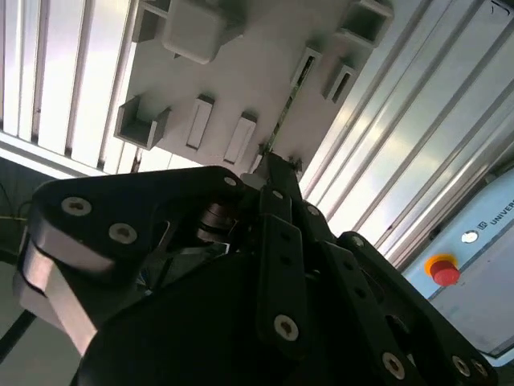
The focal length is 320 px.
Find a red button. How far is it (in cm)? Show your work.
Pixel: (445, 273)
Edge pixels: (434, 263), (455, 284)
Size in the image = sqrt((455 - 434)**2 + (284 - 263)**2) = 30 px
Actual size ~ 3.4 cm
Distance = focal length * actual size / size in the image = 320 * 3.4 / 30 = 36.3 cm
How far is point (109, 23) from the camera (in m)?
0.30
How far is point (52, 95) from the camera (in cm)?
34.0
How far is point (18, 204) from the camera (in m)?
1.46
